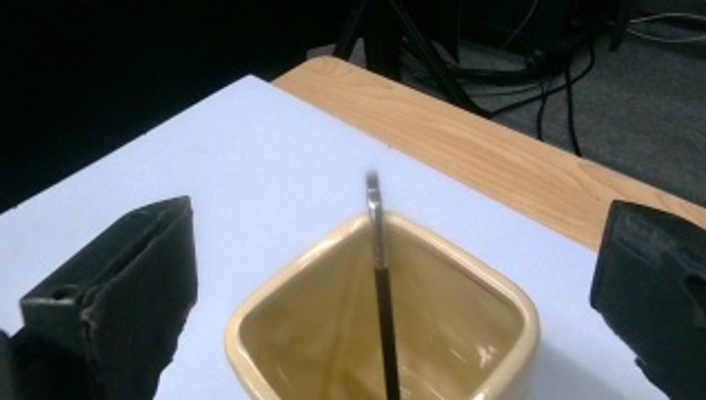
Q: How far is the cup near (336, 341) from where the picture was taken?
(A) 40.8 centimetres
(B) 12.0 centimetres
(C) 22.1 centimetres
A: C
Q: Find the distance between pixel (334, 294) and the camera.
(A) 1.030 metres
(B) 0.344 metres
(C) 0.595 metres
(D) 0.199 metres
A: D
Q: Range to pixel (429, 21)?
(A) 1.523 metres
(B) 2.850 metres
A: A
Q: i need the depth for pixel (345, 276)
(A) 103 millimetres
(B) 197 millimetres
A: B
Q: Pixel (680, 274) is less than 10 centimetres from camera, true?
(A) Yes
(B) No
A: A
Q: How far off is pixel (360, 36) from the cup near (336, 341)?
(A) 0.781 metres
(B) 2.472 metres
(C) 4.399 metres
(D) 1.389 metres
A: D
